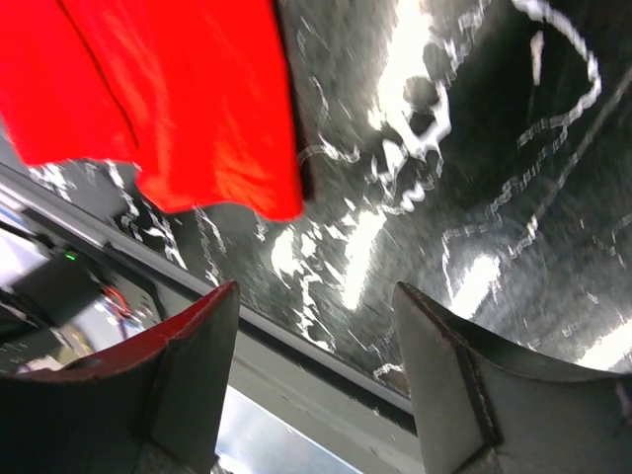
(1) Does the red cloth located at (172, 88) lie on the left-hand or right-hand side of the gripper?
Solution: left
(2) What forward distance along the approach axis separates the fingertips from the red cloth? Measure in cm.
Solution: 6.6 centimeters
